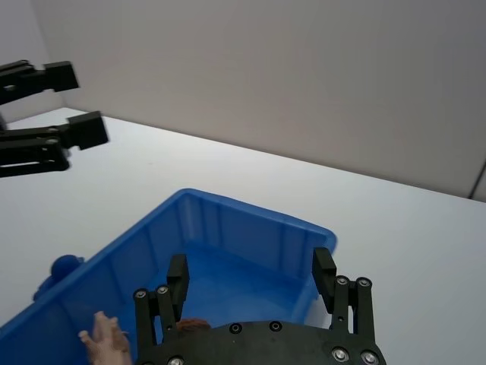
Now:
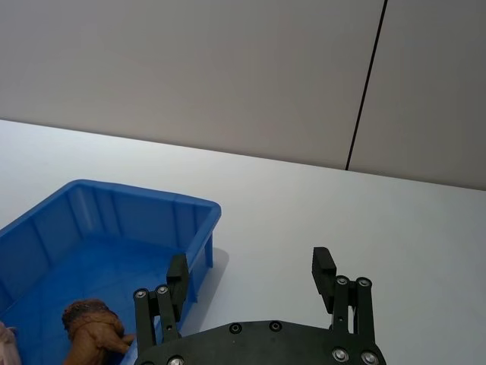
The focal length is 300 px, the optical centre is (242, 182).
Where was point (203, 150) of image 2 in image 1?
[300, 162]
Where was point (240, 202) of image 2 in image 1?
[344, 226]
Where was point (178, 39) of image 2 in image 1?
[287, 46]
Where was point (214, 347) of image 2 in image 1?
on the gripper
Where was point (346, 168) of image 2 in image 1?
[470, 196]
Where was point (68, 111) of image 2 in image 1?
[171, 114]
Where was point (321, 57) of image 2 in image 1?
[459, 66]
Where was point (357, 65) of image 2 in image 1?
out of view
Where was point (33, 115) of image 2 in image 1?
[141, 117]
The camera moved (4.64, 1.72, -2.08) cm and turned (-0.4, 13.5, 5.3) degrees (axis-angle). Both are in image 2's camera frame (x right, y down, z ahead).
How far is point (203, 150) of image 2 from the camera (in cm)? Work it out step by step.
Match in image 1: (300, 162)
Lens distortion: small
With the camera's turn undone = (300, 162) rotated by (0.4, -13.5, -5.3) degrees = (227, 158)
Parallax in x = 227 − 203 = 24 px
Pixels from centre = 227 − 242 = -15 px
Depth = (focal length × move right − pixels from centre × move ahead) / parallax = (300 × 4.64 − (-15) × (-2.08)) / 24 = (1392 − 31.2) / 24 = 1360.8 / 24 = 56.7 cm
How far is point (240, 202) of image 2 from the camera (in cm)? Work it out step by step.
Match in image 1: (344, 226)
Lens distortion: small
With the camera's turn undone = (344, 226) rotated by (0.4, -13.5, -5.3) degrees = (273, 216)
Parallax in x = 273 − 240 = 33 px
Pixels from centre = 273 − 242 = 31 px
Depth = (focal length × move right − pixels from centre × move ahead) / parallax = (300 × 4.64 − 31 × (-2.08)) / 33 = (1392 − (-64.48)) / 33 = 1456.48 / 33 = 44.1 cm
